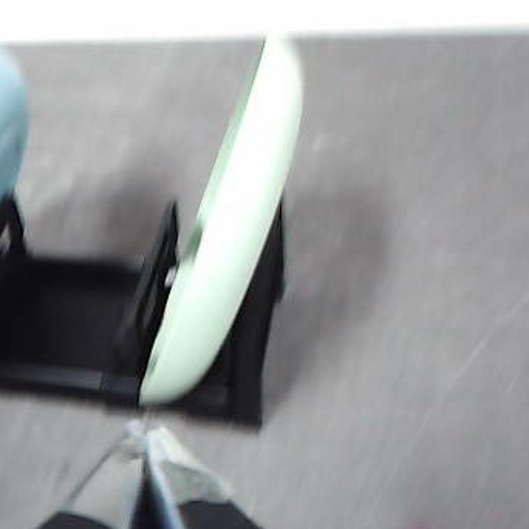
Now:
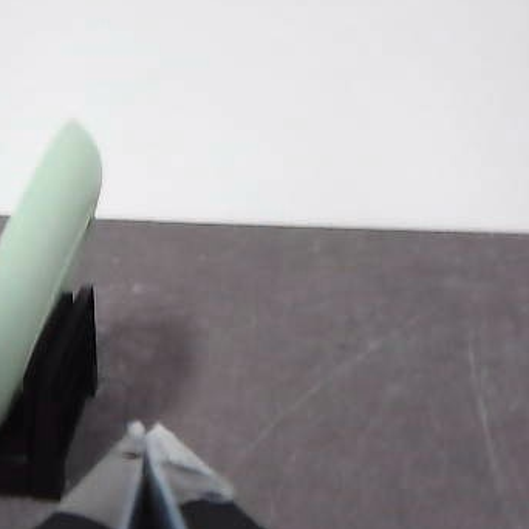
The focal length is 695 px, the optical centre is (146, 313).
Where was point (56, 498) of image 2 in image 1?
[257, 430]
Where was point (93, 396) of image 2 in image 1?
[281, 301]
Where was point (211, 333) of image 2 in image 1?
[409, 207]
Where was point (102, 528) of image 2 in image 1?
on the gripper
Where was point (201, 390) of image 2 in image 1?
[401, 290]
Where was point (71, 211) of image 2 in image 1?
[279, 172]
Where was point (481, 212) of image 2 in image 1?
out of view
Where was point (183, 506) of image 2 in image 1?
on the gripper
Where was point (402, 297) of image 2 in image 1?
out of view
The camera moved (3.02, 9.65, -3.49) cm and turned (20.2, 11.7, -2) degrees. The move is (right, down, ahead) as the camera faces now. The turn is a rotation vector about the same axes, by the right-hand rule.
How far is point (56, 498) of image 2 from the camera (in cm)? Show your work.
In image 1: (257, 430)
Lens distortion: small
With the camera's turn undone = (257, 430) rotated by (-20.2, -11.7, 2) degrees = (109, 710)
Disparity in y = 710 - 498 = 212 px
Pixels from centre = 710 - 313 = 397 px
Depth = (focal length · move down - pixels from centre · move ahead) / disparity = (695 · 9.65 - 397 · (-3.49)) / 212 = (6706.75 - (-1385.53)) / 212 = 8092.28 / 212 = 38.2 cm
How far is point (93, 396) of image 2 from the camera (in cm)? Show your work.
In image 1: (281, 301)
Lens distortion: small
With the camera's turn undone = (281, 301) rotated by (-20.2, -11.7, 2) degrees = (136, 556)
Disparity in y = 556 - 396 = 160 px
Pixels from centre = 556 - 313 = 243 px
Depth = (focal length · move down - pixels from centre · move ahead) / disparity = (695 · 9.65 - 243 · (-3.49)) / 160 = (6706.75 - (-848.07)) / 160 = 7554.82 / 160 = 47.2 cm
